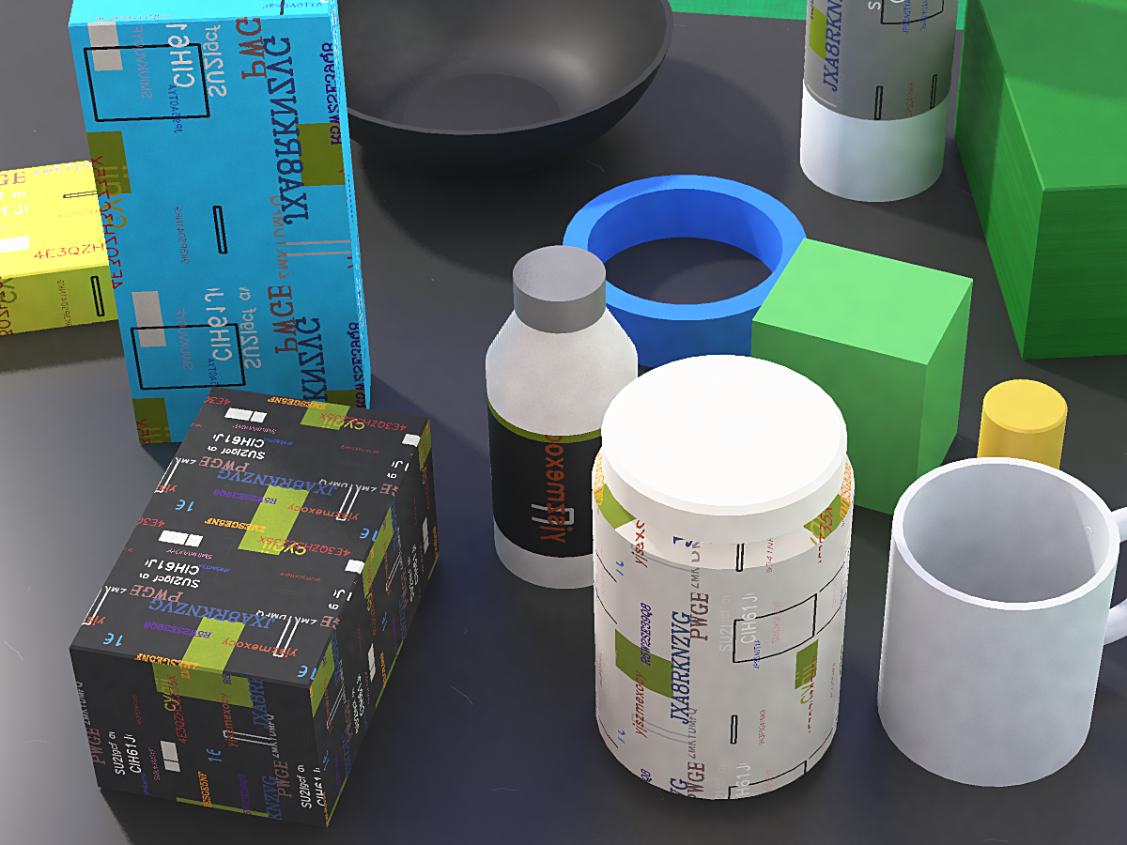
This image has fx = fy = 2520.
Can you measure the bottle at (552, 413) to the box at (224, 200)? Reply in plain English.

They're about 14.1 centimeters apart.

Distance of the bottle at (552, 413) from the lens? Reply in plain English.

It's 82.0 centimeters away.

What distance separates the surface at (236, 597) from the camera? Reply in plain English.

Roughly 77.8 centimeters from the viewpoint.

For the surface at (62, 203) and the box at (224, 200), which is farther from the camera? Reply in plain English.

It would be the surface at (62, 203).

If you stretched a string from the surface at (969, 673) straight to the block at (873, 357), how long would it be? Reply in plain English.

Straight line: 13.2 centimeters.

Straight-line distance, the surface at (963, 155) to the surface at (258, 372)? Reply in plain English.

Approximately 32.7 centimeters.

